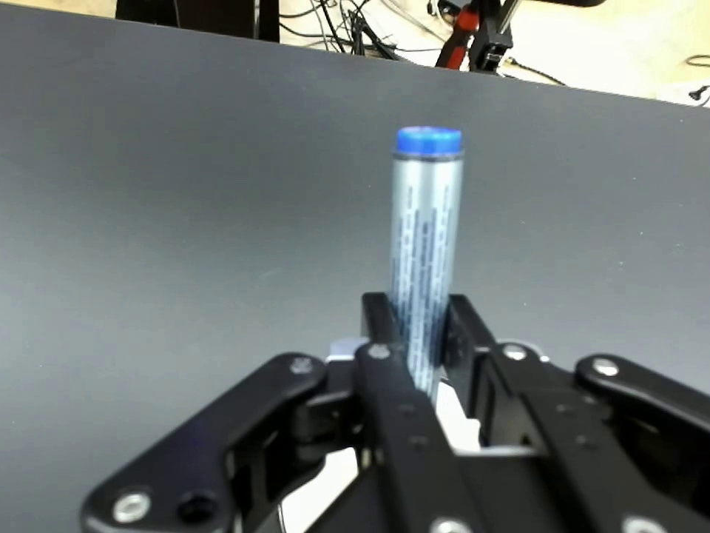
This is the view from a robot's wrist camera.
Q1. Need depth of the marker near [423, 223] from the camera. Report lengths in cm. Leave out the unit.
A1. 15.4

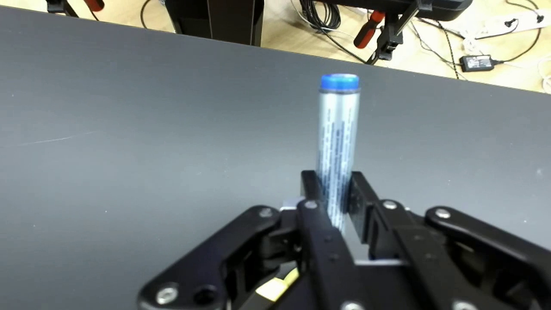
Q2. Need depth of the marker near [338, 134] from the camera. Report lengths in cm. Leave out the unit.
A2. 15.2

